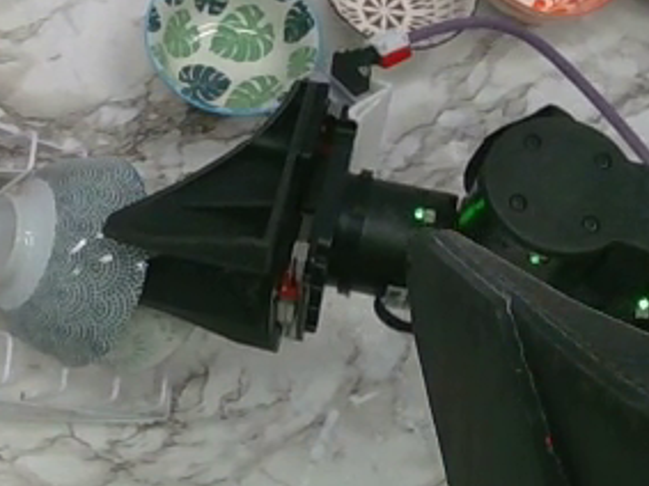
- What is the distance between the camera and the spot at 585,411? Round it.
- around 9 cm
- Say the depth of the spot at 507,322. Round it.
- around 11 cm
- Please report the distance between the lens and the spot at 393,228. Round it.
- around 42 cm
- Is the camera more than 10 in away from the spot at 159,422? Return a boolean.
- true
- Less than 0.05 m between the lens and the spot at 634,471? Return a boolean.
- false
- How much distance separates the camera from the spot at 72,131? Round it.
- around 62 cm
